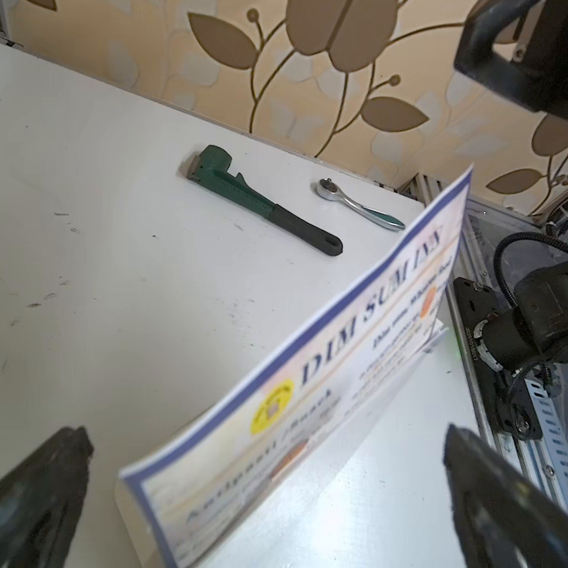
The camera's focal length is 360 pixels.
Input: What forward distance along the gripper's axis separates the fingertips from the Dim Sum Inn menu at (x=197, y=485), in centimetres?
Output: The Dim Sum Inn menu at (x=197, y=485) is 2.0 centimetres ahead.
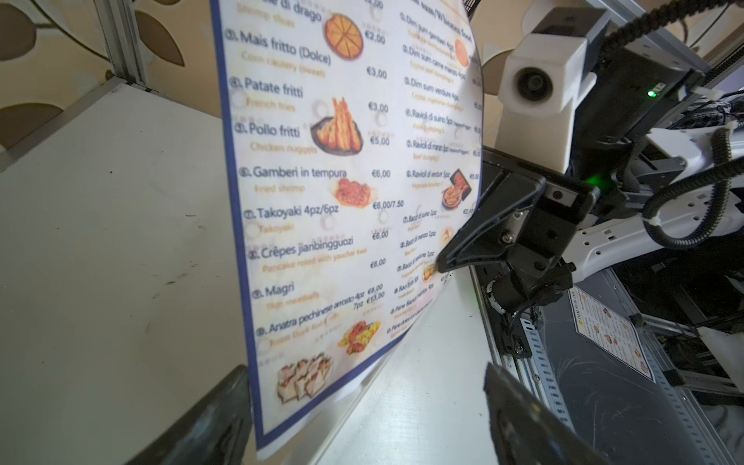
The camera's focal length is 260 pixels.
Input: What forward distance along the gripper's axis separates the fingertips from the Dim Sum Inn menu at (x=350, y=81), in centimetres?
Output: The Dim Sum Inn menu at (x=350, y=81) is 6.0 centimetres ahead.
